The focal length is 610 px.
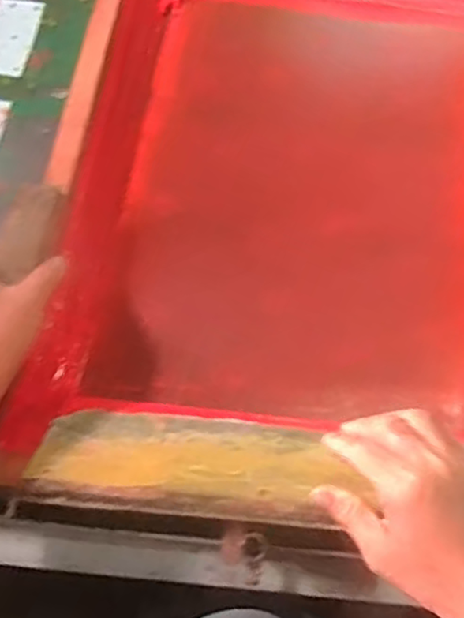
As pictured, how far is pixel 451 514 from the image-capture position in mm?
398

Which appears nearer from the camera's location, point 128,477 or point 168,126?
point 128,477

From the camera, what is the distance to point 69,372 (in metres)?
0.622

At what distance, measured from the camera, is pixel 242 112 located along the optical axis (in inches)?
29.10

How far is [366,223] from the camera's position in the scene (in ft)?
2.204

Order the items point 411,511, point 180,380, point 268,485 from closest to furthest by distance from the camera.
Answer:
point 411,511
point 268,485
point 180,380

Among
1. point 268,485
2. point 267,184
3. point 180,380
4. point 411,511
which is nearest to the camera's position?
point 411,511

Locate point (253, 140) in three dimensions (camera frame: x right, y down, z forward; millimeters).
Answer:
(28, -201, 723)

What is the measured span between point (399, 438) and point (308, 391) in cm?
16.5

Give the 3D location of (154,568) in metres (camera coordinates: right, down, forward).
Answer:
(-0.066, 0.229, 0.572)

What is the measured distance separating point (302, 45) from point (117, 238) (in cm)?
35.8

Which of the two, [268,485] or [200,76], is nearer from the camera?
[268,485]

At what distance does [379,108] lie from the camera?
727 millimetres

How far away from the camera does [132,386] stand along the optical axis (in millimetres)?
614

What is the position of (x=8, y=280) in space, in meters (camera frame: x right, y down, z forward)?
(-0.202, -0.028, 0.595)

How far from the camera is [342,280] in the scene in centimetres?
64.8

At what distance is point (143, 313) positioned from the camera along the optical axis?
0.640 m

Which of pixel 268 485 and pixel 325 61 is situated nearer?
pixel 268 485

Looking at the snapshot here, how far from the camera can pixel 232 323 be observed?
24.90 inches

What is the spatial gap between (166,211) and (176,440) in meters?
0.259

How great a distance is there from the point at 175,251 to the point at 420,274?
0.265m

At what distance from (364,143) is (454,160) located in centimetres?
10.8

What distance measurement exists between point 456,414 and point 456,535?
8.02 inches
